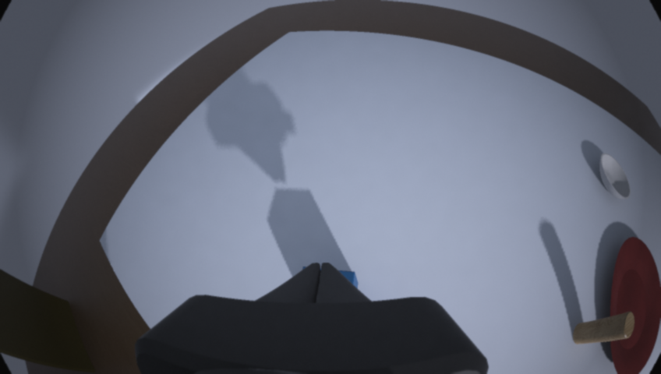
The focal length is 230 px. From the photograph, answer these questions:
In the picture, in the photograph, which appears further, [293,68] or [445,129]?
[293,68]

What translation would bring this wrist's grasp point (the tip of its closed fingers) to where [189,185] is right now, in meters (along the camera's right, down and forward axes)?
(-0.207, -0.059, 0.164)

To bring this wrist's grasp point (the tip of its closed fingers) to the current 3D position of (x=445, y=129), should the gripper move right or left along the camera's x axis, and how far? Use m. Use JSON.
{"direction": "right", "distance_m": 0.164}

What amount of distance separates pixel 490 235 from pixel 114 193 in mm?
2581

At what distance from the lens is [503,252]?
18.4cm

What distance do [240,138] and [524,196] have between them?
16.04 inches

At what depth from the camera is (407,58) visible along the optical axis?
1.313 feet

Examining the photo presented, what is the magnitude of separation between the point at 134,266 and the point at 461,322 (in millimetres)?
419

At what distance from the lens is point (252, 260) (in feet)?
0.743

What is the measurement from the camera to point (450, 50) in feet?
1.350

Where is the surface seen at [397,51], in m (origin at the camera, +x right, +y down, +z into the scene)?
(0.145, -0.291, 0.422)

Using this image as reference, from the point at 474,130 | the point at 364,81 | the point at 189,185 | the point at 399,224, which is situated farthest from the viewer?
the point at 364,81

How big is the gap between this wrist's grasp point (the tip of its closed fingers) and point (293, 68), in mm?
435

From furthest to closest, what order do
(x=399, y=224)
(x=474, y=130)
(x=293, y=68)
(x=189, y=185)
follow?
(x=293, y=68)
(x=189, y=185)
(x=474, y=130)
(x=399, y=224)

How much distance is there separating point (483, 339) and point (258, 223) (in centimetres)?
26.5

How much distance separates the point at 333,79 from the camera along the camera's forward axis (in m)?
0.387

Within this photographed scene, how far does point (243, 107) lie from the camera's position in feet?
1.269

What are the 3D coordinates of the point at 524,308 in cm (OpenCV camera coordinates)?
(19.2, 12.1, 14.7)

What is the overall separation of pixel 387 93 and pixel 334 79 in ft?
0.344

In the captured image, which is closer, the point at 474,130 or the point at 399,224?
the point at 399,224

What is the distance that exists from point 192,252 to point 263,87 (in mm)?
328

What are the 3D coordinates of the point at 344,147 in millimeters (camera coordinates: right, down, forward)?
(17, -50, 290)

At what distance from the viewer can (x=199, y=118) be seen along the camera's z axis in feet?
1.315

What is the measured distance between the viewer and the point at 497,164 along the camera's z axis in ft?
0.787

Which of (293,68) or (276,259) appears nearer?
(276,259)

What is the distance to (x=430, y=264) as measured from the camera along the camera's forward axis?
196 millimetres
